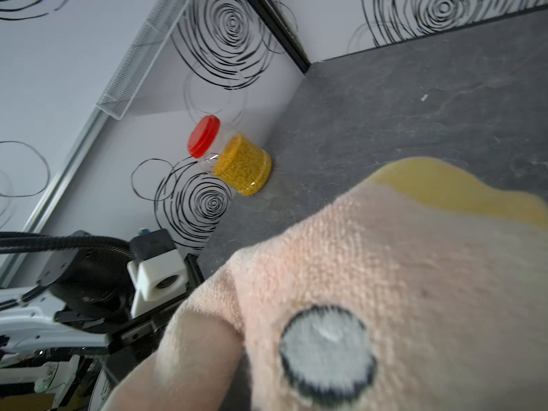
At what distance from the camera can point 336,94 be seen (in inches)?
22.86

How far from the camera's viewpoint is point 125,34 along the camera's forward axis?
55.3cm

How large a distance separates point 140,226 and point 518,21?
0.904 meters

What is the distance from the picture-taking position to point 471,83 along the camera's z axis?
1.132ft

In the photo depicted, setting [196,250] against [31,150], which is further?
[196,250]

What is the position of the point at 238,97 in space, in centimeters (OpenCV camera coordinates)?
(-11.1, -32.0, 73.0)

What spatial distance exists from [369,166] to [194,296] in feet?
1.293

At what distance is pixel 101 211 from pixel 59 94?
0.895 ft

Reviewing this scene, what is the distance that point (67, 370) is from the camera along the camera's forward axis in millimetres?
1059

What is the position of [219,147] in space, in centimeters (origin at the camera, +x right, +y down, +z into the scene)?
(-12.9, -13.0, 55.5)

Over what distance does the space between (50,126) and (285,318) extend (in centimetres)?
72.9

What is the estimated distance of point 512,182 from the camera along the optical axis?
26.4 cm

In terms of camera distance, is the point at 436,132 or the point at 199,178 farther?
the point at 199,178

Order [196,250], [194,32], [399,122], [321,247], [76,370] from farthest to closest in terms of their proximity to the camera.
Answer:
[76,370], [196,250], [194,32], [399,122], [321,247]

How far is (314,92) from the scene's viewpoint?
0.658 m

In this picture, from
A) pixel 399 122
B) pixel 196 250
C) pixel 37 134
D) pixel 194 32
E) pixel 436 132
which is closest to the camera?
pixel 436 132

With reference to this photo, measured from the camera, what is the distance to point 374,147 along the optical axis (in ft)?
1.404

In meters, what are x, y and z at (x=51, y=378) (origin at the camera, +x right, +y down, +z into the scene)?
(-0.958, 0.697, 1.020)

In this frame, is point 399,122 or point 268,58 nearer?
point 399,122

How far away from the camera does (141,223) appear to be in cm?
69.9

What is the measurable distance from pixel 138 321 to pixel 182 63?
0.630m

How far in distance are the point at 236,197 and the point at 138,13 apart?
1.591ft

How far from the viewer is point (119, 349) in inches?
8.19
